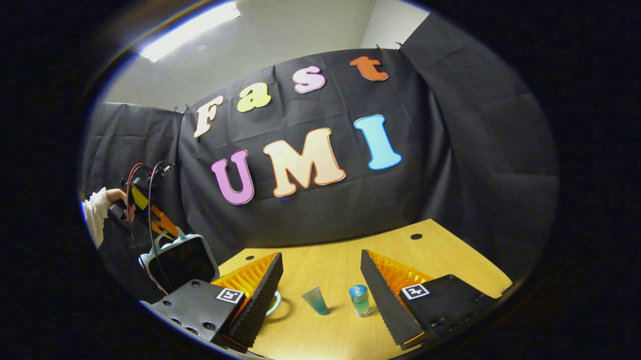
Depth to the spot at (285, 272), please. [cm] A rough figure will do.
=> about 63 cm
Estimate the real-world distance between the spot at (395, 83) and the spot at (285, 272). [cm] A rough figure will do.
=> about 138 cm
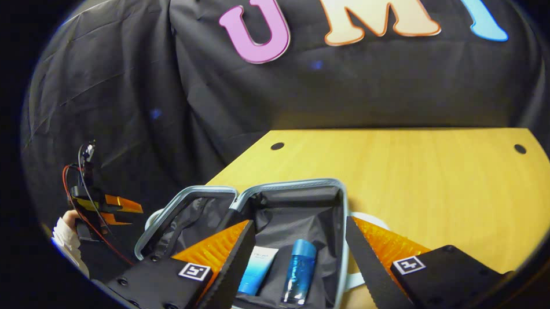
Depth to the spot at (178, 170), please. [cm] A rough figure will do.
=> about 111 cm
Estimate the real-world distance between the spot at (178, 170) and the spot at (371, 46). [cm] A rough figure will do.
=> about 125 cm
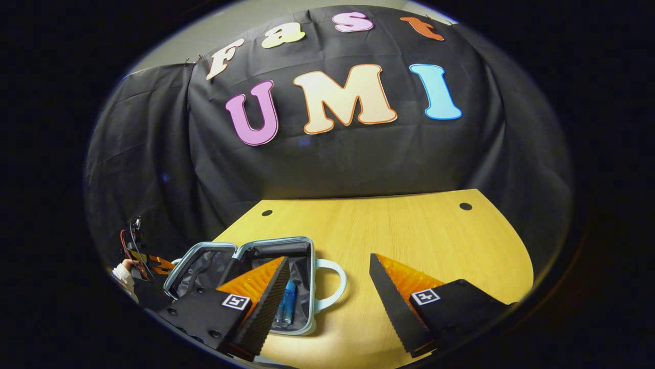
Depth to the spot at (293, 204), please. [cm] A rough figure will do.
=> about 84 cm
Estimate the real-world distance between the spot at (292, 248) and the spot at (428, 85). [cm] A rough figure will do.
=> about 88 cm
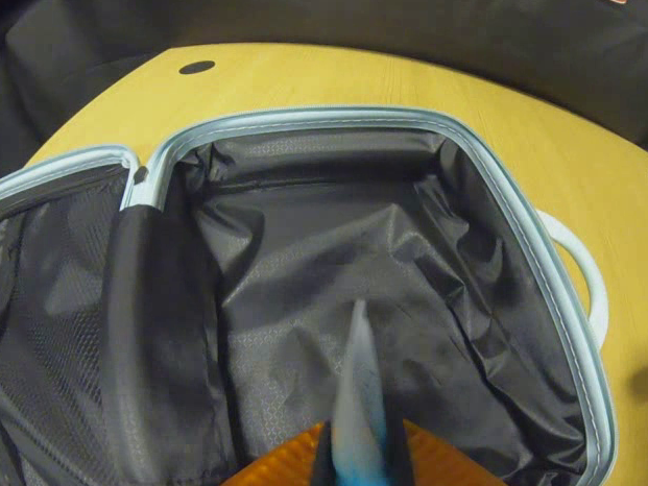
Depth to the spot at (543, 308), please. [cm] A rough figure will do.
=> about 16 cm
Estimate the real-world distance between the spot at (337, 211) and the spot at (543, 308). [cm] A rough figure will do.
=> about 15 cm
